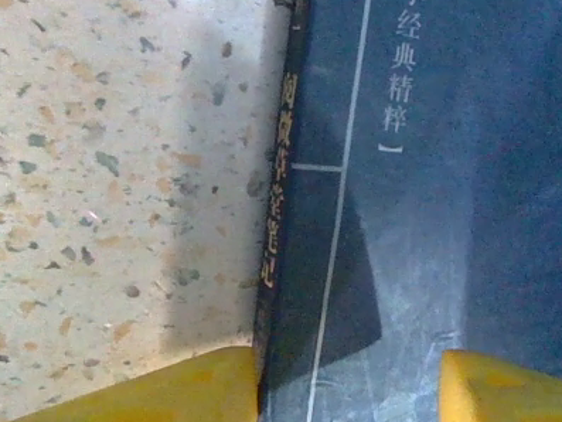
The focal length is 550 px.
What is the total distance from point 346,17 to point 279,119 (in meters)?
0.019

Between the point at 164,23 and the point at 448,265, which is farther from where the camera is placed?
the point at 448,265

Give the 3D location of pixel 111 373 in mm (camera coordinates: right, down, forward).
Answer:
(-27, 26, 93)

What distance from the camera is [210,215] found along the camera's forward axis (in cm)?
9.2

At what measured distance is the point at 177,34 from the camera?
3.25 inches

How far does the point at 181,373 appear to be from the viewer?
0.083 meters

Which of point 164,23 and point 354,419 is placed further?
point 354,419

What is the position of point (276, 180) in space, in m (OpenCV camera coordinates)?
(-0.001, -0.005, 0.091)

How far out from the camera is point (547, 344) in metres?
0.115

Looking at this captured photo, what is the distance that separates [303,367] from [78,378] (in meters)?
0.036

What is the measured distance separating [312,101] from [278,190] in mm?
16

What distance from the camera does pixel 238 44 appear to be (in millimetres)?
86

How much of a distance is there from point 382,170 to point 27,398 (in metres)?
0.066

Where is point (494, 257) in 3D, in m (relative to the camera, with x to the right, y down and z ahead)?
(0.042, 0.009, 0.104)

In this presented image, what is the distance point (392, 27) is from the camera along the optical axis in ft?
0.283

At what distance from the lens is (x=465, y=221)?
10.0cm

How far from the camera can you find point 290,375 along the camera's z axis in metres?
0.097

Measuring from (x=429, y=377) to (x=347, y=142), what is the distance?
5.1cm

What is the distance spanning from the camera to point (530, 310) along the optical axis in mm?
111
